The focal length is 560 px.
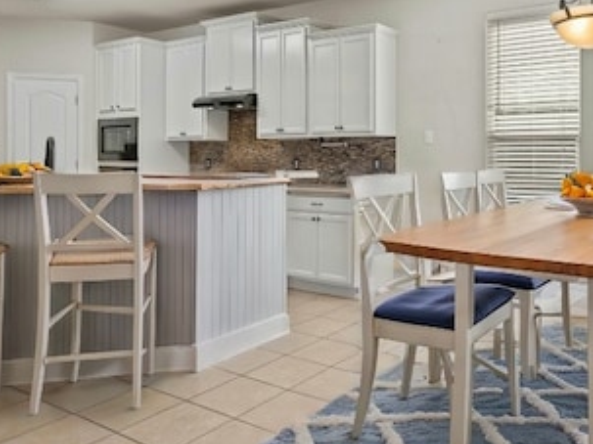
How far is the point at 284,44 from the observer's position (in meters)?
5.18

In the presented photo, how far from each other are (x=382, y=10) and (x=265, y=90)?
135cm

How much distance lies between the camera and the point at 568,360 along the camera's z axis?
289 cm

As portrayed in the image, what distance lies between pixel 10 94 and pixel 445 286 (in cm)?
572

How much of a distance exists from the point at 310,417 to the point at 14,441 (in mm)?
1147

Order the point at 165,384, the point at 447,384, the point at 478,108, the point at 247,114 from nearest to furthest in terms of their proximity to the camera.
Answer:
1. the point at 447,384
2. the point at 165,384
3. the point at 478,108
4. the point at 247,114

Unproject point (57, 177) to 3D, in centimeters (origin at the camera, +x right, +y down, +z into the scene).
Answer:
(-97, -21, 267)

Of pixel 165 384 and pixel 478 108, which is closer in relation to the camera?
pixel 165 384

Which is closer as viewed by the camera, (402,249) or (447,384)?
(402,249)

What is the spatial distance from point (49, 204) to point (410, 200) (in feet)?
5.99

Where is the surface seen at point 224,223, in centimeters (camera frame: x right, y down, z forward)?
(-37, 0, 332)

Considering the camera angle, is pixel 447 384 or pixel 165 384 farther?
pixel 165 384

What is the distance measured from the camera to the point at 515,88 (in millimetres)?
4030

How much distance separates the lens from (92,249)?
289 centimetres

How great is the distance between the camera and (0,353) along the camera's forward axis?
10.4 feet

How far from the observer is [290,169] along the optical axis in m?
5.80

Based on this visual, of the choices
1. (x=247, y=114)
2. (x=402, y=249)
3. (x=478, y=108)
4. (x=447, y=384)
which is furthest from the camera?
(x=247, y=114)

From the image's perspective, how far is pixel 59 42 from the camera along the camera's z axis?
22.0 ft

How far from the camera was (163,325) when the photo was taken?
329 cm

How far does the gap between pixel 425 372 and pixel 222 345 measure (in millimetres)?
1144

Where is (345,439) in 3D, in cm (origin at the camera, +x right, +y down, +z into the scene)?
(22, 84, 232)

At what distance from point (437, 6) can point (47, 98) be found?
173 inches

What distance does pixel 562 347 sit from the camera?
3.10 m
